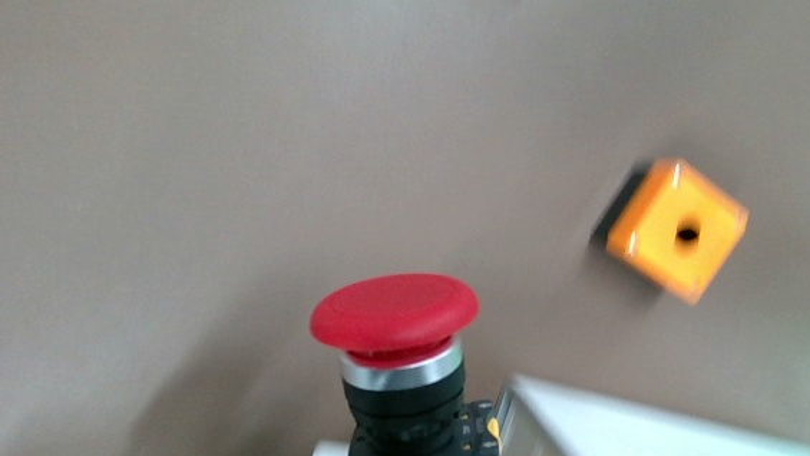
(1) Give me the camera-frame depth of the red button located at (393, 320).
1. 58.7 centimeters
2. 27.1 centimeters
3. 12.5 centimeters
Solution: 3
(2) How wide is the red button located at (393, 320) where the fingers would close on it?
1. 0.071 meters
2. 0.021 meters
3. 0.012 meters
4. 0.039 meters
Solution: 4
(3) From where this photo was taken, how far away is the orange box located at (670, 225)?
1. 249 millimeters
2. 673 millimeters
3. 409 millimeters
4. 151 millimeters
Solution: 3
